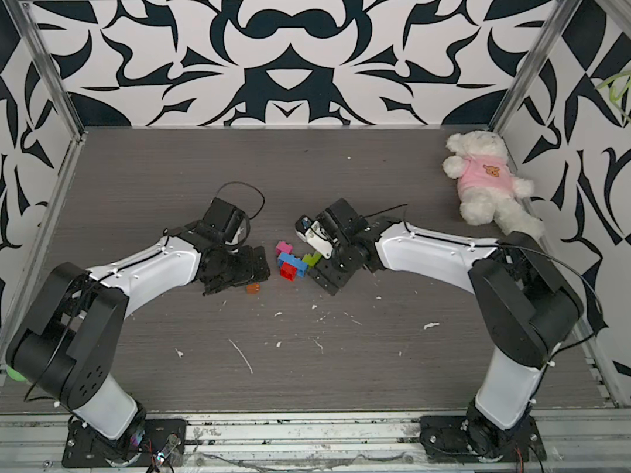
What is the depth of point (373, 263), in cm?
69.4
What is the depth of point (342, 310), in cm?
90.7
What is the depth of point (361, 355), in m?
0.851
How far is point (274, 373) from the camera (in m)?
0.830
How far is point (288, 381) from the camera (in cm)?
82.1
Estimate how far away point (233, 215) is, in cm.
75.4
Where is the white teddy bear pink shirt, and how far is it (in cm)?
(490, 189), 100.2 cm
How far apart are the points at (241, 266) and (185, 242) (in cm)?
19.6
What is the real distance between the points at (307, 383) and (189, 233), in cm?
37.4
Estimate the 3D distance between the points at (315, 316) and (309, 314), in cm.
1.1
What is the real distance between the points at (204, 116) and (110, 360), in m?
0.838
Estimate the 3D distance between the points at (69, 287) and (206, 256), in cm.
22.6
